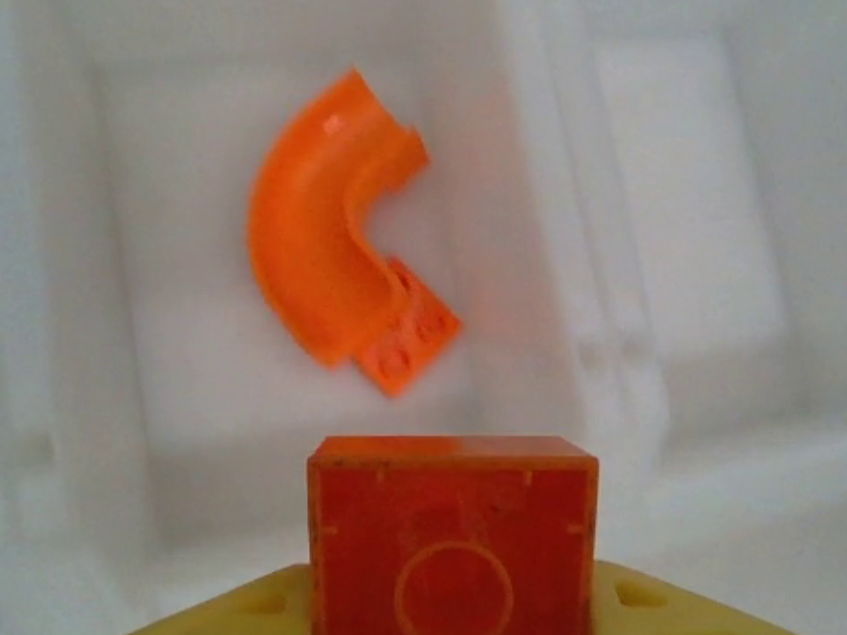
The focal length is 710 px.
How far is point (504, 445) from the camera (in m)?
0.074
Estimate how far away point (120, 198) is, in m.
0.208
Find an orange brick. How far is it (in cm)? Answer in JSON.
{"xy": [451, 543], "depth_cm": 6.7}
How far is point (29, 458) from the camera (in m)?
0.128
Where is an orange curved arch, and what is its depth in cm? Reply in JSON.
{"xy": [352, 303], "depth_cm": 19.6}
